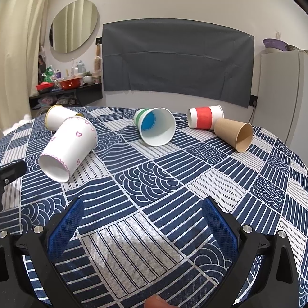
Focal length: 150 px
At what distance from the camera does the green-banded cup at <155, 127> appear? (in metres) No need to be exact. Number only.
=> 0.32
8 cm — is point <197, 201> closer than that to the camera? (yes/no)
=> No.
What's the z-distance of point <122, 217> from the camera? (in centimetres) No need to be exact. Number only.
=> 14
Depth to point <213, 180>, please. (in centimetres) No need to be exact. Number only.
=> 21
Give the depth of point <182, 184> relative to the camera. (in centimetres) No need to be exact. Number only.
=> 20
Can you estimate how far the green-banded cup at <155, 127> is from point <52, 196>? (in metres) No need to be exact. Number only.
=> 0.25
